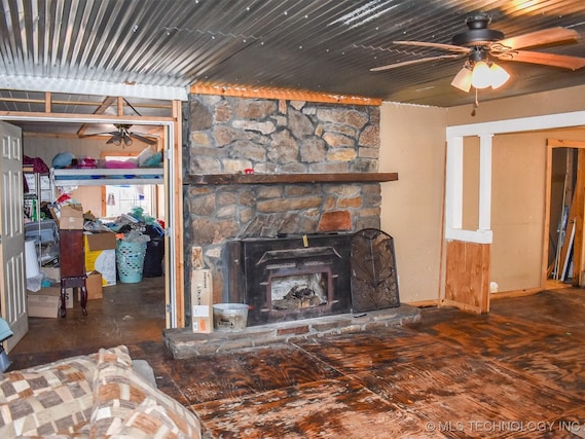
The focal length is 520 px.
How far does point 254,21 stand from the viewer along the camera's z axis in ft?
9.63

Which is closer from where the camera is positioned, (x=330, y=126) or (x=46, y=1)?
(x=46, y=1)

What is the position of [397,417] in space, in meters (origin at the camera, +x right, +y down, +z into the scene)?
(0.64, 1.22, 3.19)

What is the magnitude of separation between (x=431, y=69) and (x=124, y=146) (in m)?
6.02

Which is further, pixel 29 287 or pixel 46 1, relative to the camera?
pixel 29 287

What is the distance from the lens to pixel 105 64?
3.91 m

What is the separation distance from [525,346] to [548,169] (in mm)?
3335

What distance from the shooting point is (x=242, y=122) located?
4.95 meters

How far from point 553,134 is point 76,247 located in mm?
6316

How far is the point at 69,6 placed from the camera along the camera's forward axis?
2.73 meters

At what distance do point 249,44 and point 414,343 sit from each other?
2951mm

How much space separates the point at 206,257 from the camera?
15.9ft

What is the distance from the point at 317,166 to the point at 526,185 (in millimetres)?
3245

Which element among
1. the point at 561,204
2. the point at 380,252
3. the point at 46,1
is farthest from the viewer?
the point at 561,204

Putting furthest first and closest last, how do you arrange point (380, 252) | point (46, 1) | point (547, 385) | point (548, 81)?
point (380, 252) → point (548, 81) → point (547, 385) → point (46, 1)

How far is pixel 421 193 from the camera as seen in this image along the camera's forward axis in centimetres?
612

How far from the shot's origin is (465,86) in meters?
3.28

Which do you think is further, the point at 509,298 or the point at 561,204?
the point at 561,204

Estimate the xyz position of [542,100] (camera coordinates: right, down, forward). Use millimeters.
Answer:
(2516, -1202, 5249)

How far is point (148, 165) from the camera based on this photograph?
805cm

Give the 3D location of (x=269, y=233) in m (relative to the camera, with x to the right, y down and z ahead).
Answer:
(-0.23, 0.14, 5.14)

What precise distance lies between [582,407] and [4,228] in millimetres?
4659

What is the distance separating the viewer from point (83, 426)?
2.09 meters
